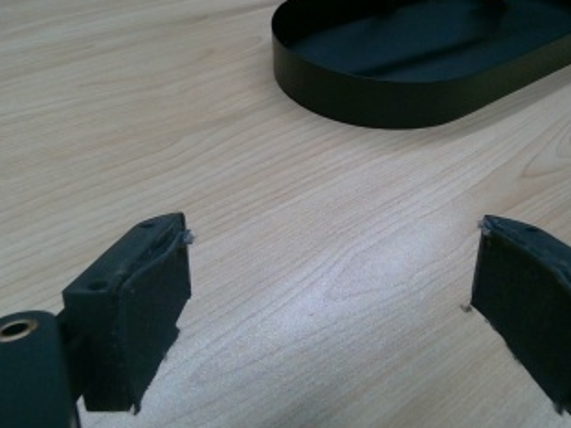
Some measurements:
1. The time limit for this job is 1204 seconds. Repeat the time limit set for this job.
1204 seconds
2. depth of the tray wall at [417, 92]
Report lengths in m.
around 0.219 meters
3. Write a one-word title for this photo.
Tray
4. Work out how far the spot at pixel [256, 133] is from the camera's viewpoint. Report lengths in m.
around 0.235 meters
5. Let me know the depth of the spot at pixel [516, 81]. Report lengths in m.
around 0.254 meters
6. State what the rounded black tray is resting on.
A light wood-grain surface
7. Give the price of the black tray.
The photo can't show what the tray cost.
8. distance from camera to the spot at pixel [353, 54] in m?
around 0.296 meters
